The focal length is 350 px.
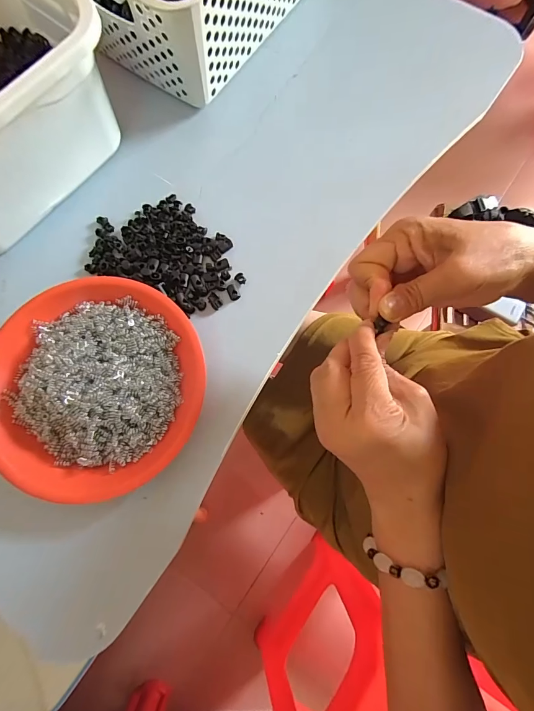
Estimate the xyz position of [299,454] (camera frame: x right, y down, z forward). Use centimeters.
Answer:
(4.1, 13.1, 46.6)

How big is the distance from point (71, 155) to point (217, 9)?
0.629 feet

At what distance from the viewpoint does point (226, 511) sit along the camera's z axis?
0.904 meters

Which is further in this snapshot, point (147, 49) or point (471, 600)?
point (147, 49)

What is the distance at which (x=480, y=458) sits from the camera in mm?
208

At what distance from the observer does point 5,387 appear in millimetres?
309

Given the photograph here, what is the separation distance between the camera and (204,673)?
2.771ft

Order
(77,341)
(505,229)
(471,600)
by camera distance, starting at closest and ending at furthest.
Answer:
(471,600) < (505,229) < (77,341)

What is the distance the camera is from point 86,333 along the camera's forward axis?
0.315 m

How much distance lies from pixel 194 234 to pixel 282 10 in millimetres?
289

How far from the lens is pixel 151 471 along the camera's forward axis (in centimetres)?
28.3

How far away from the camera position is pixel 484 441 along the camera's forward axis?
21.1 centimetres

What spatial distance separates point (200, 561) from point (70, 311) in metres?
0.774

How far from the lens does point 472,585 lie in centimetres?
17.4

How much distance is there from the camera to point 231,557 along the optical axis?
890 millimetres

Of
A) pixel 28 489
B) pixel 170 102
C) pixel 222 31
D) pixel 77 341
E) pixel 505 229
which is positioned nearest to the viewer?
pixel 505 229

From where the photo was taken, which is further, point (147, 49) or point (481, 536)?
point (147, 49)

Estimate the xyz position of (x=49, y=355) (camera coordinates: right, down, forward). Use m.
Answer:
(-0.186, 0.000, 0.296)

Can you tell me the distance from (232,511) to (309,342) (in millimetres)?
610

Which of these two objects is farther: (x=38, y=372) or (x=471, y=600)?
(x=38, y=372)

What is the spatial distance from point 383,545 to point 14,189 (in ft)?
1.408

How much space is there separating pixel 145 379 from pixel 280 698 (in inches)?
24.85

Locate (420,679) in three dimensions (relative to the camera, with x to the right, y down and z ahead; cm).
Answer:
(10.0, 21.4, 23.4)
